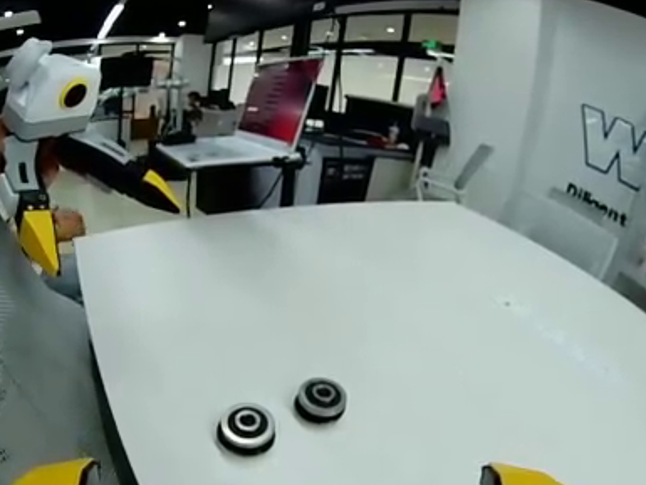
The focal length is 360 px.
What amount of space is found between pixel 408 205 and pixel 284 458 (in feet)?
2.960

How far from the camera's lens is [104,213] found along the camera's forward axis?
7.984 ft

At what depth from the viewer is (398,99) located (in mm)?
3403

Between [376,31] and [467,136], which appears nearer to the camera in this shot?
[467,136]

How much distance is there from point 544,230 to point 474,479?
118.6 centimetres

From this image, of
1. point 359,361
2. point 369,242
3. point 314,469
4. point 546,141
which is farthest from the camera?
point 546,141

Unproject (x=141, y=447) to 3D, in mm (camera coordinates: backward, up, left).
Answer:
(-211, -152, 136)

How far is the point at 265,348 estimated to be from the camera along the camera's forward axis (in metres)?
0.351

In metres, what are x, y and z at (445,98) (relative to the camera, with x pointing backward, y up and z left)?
(-2.388, 1.089, -0.915)

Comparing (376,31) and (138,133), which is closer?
(376,31)

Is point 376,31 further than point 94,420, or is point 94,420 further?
point 376,31

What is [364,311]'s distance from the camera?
1.485ft

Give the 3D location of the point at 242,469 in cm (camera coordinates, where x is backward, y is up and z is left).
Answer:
(-21.6, -16.4, 5.7)

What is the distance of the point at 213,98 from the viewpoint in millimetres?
4247

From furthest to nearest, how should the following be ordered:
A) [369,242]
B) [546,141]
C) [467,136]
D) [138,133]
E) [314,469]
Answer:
[138,133], [467,136], [546,141], [369,242], [314,469]

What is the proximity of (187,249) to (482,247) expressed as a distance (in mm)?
678

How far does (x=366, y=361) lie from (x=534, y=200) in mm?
1194

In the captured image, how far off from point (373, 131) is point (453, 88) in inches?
31.77

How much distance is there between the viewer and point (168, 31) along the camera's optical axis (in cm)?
416.5

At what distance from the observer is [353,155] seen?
2.244m

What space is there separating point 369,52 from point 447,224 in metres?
3.347

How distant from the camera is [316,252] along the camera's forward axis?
23.66 inches

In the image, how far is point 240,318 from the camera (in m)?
0.390
